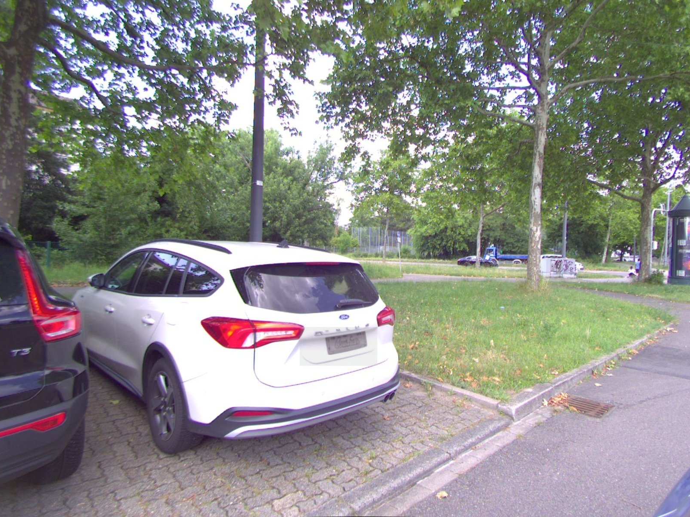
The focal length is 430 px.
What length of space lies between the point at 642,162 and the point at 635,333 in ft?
56.9

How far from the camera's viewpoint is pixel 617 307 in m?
10.1

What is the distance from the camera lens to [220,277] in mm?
3051

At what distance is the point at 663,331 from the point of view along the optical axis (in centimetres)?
815

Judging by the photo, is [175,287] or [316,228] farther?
[316,228]

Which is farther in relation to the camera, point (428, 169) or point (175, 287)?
point (428, 169)

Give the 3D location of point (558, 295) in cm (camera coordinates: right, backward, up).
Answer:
(602, -1183, -100)

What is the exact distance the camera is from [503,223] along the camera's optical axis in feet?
210

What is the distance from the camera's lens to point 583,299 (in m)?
11.4

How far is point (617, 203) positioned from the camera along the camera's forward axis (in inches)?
2172

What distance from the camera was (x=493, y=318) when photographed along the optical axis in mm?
8074

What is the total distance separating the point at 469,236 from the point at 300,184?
41.5m

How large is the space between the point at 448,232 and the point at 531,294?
51137 millimetres

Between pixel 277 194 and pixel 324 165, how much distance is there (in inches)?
157

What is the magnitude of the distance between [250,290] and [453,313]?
20.7 feet

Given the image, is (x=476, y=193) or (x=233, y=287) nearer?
(x=233, y=287)

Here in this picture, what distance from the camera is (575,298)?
11.1 metres

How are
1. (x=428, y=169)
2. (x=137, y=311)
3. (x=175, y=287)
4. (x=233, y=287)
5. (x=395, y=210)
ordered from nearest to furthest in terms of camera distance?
(x=233, y=287) < (x=175, y=287) < (x=137, y=311) < (x=428, y=169) < (x=395, y=210)

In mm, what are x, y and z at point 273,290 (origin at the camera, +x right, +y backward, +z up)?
(-485, -2920, -209)

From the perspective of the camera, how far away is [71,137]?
42.7ft

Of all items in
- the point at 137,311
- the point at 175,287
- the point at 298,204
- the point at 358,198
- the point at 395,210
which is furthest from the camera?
the point at 358,198

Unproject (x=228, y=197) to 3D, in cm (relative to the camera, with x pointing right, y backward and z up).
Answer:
(-736, -2738, 371)

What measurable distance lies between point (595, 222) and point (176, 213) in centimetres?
6058
